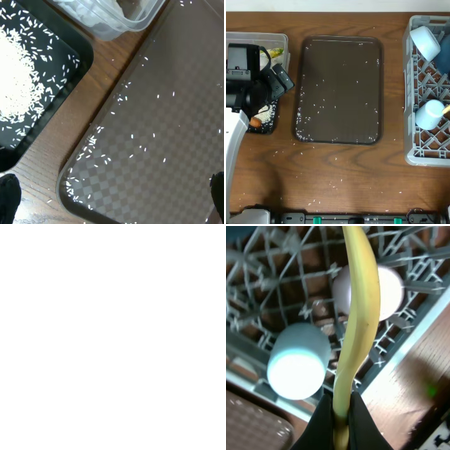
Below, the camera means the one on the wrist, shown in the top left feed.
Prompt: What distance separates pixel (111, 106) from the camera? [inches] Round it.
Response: 12 in

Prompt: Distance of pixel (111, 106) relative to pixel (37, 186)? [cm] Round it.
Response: 15 cm

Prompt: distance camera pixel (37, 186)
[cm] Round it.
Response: 27 cm

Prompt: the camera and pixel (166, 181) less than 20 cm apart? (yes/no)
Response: No

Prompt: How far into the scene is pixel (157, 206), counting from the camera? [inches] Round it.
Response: 13 in

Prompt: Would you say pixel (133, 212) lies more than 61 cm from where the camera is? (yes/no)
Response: No

